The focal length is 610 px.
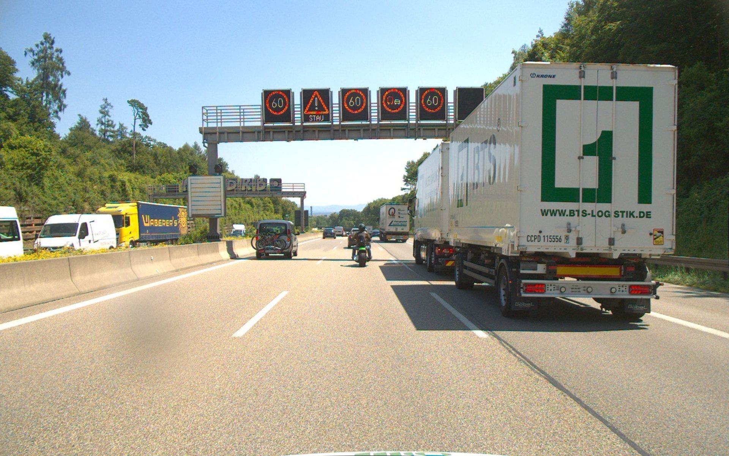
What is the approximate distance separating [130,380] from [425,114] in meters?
25.6

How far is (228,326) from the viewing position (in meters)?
9.36

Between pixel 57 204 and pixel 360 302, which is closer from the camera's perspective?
pixel 360 302

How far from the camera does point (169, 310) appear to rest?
11.3 metres

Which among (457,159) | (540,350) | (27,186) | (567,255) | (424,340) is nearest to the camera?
(540,350)

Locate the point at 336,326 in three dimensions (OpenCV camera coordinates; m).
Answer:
(-0.54, 1.54, 9.70)

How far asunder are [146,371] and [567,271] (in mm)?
6037

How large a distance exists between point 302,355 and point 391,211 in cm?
5712

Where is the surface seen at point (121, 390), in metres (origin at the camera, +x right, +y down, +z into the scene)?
(-2.35, 1.50, 5.79)

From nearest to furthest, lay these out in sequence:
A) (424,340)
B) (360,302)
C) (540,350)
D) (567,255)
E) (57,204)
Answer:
(540,350) < (424,340) < (567,255) < (360,302) < (57,204)

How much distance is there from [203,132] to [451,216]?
1665 centimetres

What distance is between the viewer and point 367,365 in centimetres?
692

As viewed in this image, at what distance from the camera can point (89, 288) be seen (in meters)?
14.0

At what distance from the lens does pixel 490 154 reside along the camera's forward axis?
11.8 metres

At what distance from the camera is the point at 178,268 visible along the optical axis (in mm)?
20805

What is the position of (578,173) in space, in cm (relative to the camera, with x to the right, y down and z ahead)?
(310, -73, 913)

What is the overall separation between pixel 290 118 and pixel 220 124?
3.87 metres

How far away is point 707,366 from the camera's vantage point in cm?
706

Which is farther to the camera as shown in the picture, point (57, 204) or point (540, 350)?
point (57, 204)

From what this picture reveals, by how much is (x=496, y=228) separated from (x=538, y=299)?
2304 mm

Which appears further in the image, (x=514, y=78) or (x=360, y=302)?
(x=360, y=302)

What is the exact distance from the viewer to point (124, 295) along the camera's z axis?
1377 centimetres

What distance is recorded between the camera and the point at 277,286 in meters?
16.1
